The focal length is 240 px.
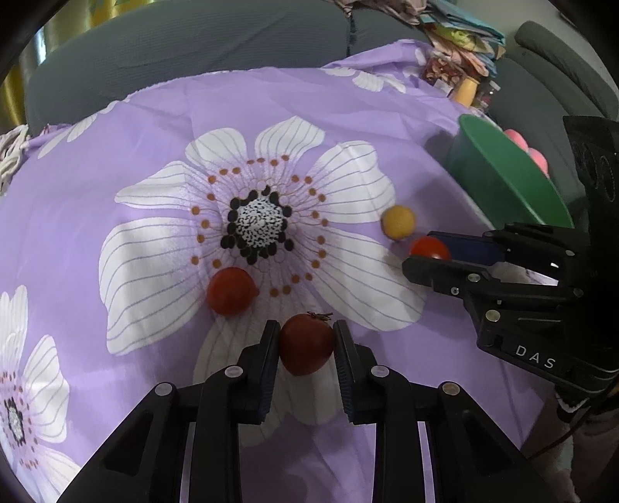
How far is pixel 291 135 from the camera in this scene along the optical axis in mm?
186

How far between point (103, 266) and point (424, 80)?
2.416 feet

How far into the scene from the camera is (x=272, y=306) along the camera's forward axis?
0.465 ft

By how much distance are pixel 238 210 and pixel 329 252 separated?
67 mm

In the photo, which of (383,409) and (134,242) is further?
(134,242)

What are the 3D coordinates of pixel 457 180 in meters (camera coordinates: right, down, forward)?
(0.152, -0.086, 0.196)

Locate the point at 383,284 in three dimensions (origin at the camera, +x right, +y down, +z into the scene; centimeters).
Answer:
(5.2, 1.3, 15.9)

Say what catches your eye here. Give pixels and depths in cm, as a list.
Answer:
- dried stem [320,316]: 11.5 cm

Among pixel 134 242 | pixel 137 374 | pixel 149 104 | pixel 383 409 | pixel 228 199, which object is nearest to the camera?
pixel 383 409

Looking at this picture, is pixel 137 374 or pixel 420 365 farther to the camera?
pixel 420 365

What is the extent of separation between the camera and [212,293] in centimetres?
12.0

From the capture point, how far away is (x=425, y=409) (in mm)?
61

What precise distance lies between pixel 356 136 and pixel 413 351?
19.3 cm

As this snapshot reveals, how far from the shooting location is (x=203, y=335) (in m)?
0.117

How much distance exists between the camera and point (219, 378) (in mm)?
72

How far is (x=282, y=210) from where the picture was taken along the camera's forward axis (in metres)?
0.157

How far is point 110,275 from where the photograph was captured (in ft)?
0.336

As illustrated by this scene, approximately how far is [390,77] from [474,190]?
0.463 m
